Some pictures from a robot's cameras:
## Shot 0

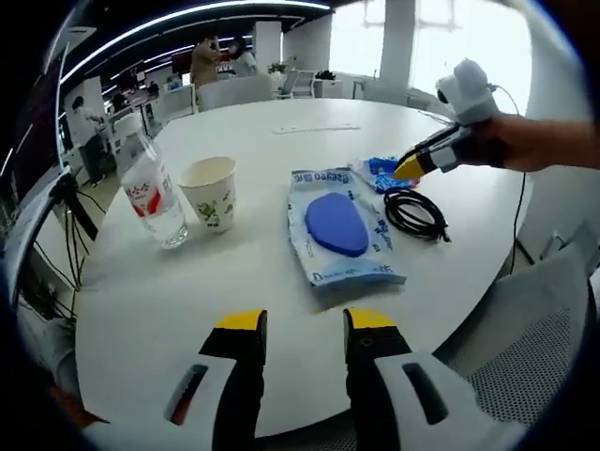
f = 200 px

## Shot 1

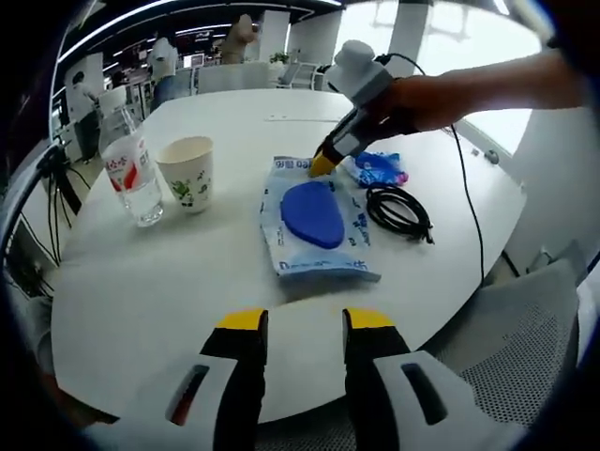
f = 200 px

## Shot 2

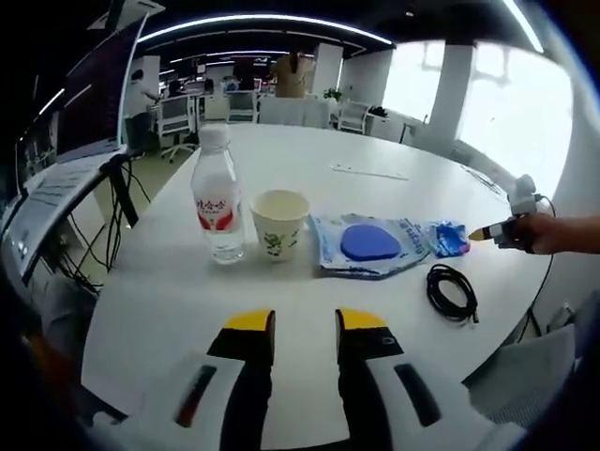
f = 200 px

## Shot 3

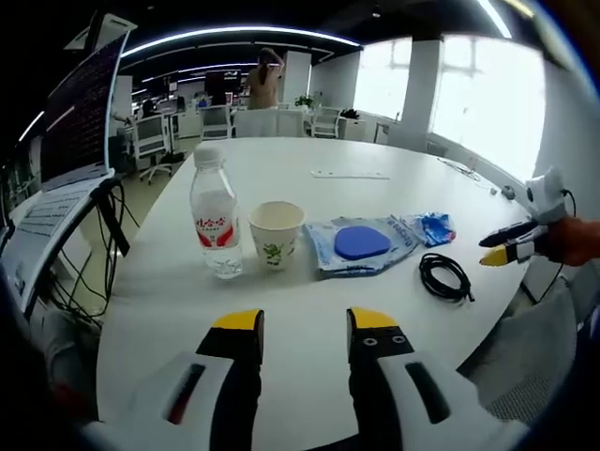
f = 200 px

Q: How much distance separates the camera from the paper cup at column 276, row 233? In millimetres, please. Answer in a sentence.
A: The photo places the paper cup at column 276, row 233 at a depth of 233 millimeters.
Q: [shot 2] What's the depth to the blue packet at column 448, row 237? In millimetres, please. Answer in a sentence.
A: The distance from the camera to the blue packet at column 448, row 237 is 350 millimeters.
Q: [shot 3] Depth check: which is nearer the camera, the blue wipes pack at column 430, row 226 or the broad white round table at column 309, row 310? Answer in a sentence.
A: Comparing the blue wipes pack at column 430, row 226 and the broad white round table at column 309, row 310, the smaller distance from the camera belongs to the broad white round table.
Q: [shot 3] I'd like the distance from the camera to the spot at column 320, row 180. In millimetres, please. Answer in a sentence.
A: Measured from the camera, the spot at column 320, row 180 is 565 millimeters away.
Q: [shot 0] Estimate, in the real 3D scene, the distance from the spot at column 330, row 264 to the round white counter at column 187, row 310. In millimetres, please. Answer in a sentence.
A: The round white counter at column 187, row 310 lies at a distance from the spot at column 330, row 264 of about 162 millimeters.
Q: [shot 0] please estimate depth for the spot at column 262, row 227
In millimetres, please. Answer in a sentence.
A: The spot at column 262, row 227 is at a depth of 256 millimeters.
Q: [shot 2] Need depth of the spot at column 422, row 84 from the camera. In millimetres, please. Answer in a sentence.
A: From the lens, the spot at column 422, row 84 is about 2545 millimeters away.
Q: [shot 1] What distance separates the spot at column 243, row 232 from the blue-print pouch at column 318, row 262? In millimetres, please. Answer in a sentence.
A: The distance separating the spot at column 243, row 232 and the blue-print pouch at column 318, row 262 is roughly 96 millimeters.
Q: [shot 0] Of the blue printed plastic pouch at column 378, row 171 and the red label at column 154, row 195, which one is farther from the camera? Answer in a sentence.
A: Of the red label at column 154, row 195 and the blue printed plastic pouch at column 378, row 171, the one farther from the camera is the blue printed plastic pouch.
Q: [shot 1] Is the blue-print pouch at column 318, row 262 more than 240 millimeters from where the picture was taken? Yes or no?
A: No
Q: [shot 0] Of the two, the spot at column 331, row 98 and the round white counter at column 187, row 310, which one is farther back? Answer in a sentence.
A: Comparing the round white counter at column 187, row 310 and the spot at column 331, row 98, the more distant object is the spot at column 331, row 98.
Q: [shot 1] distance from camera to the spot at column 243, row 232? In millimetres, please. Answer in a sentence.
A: The range from the camera to the spot at column 243, row 232 is 220 millimeters.
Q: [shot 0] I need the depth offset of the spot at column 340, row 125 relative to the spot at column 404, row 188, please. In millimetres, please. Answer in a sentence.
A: The difference in camera distance, the spot at column 340, row 125 minus the spot at column 404, row 188, is 269 millimeters.
